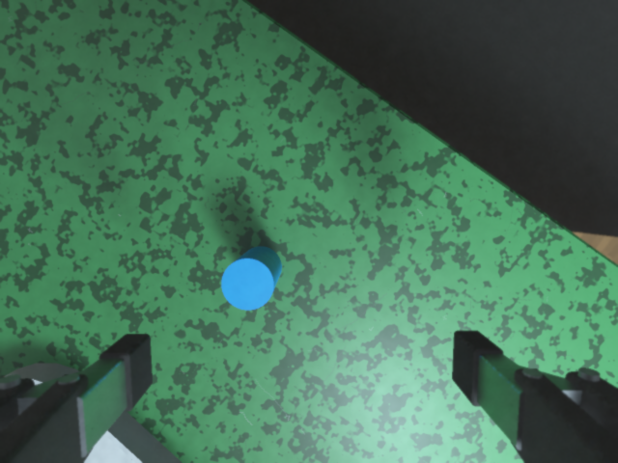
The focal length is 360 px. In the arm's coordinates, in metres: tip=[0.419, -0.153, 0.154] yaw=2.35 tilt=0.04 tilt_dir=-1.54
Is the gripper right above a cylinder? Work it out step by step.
Cylinder: at (252, 278)
Going straight down, the gripper lands at: (306, 300)
Offset right in the image ≈ -0.023 m
Offset up in the image ≈ 0.022 m
Image right, in the arm's axes = (cos(yaw), sin(yaw)) = (cos(2.35), sin(2.35)) = (-0.703, 0.711)
Image up, in the arm's axes = (-sin(yaw), cos(yaw)) = (-0.711, -0.703)
Move = offset right × image right + offset up × image up = -0.023 × (-0.703, 0.711) + 0.022 × (-0.711, -0.703) = (0.001, -0.032) m
Target = tip + move = (0.419, -0.153) + (0.001, -0.032) = (0.420, -0.185) m
Distance to move = √(0.001² + (-0.032)²) = 0.032 m
Lined up (within 0.02 m)? 0.032 ≥ 0.02, so no
